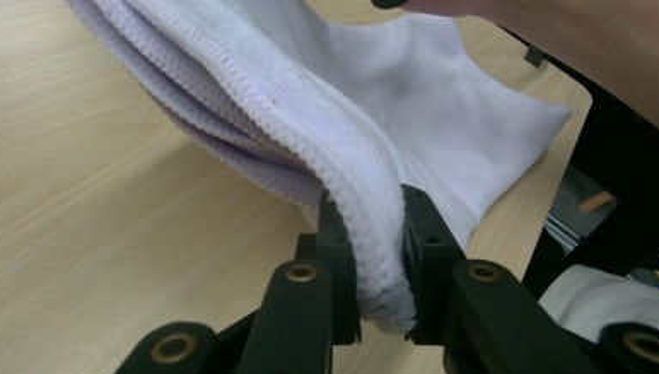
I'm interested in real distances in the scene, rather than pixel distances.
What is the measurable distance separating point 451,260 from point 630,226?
49.6cm

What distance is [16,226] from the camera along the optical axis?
0.573 feet

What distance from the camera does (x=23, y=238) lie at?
17.2cm

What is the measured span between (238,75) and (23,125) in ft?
0.601

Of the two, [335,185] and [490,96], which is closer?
[335,185]

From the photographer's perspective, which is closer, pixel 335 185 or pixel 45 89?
pixel 335 185

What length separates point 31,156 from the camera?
0.195m

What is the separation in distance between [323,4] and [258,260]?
0.283 metres

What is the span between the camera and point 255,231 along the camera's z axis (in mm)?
209

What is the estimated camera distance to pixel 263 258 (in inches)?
7.93

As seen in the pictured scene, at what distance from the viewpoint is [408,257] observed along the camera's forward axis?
0.282ft

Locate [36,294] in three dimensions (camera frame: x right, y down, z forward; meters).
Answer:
(-0.127, 0.047, 0.161)

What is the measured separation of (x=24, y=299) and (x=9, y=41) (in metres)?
0.170

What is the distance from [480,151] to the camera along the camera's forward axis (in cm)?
29.4

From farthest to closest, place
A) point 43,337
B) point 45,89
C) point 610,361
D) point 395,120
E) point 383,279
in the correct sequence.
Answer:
point 395,120 → point 45,89 → point 43,337 → point 383,279 → point 610,361

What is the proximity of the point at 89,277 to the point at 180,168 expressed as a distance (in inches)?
2.92

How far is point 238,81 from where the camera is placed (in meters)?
0.091

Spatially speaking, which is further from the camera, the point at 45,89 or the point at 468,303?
the point at 45,89

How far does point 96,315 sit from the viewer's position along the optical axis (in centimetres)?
16.4

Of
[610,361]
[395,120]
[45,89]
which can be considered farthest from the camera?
[395,120]

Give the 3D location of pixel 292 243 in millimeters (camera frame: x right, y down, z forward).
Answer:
(-21, 32, 212)

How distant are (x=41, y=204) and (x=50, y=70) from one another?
96 millimetres

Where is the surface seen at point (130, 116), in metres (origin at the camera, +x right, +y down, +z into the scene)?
(-0.121, -0.043, 0.227)
